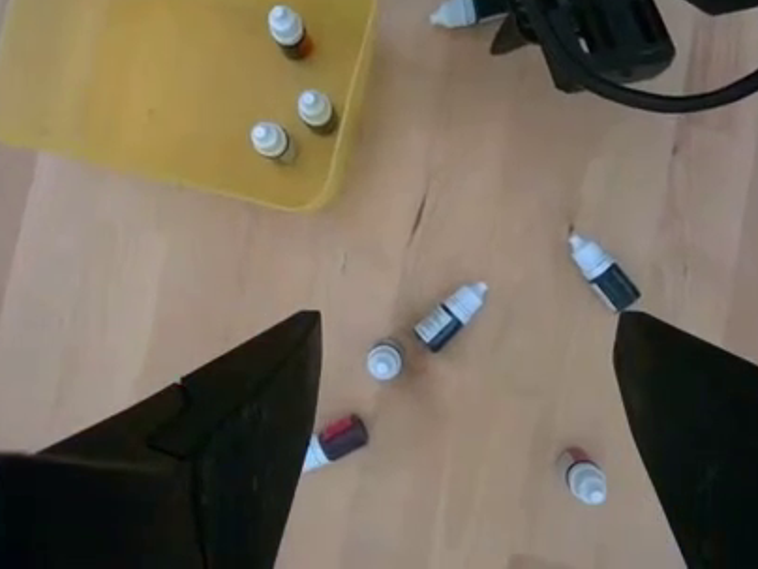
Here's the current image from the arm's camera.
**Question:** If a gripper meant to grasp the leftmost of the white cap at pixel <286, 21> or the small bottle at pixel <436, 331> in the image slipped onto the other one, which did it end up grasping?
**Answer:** The small bottle

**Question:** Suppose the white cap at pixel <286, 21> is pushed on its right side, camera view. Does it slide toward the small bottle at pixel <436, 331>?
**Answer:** No

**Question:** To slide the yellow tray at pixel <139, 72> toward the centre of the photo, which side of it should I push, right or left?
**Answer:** Left

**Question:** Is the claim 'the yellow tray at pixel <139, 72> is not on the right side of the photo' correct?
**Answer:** Yes

